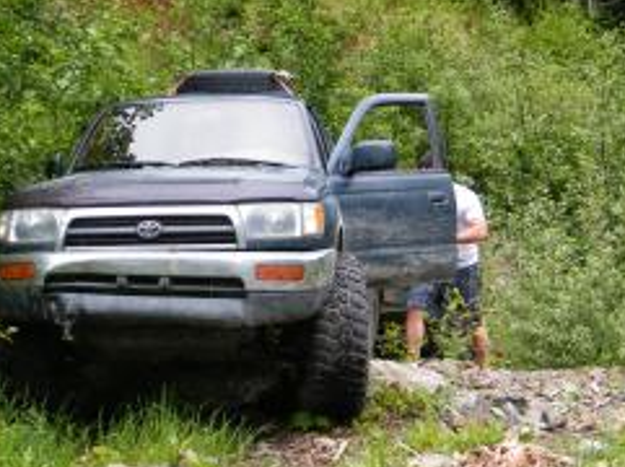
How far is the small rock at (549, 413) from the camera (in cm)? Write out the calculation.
Edges: (525, 415), (568, 415)
Real size ≈ 24.8 cm
Size in the image = 568 - 525 = 43 px
Focal length ≈ 1070 px
Depth = focal length · real size / size in the image = 1070 · 24.8 / 43 = 617.1 cm
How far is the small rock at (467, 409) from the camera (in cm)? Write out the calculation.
Edges: (442, 407), (491, 407)
Real size ≈ 29.0 cm
Size in the image = 491 - 442 = 49 px
Depth = focal length · real size / size in the image = 1070 · 29.0 / 49 = 633.3 cm
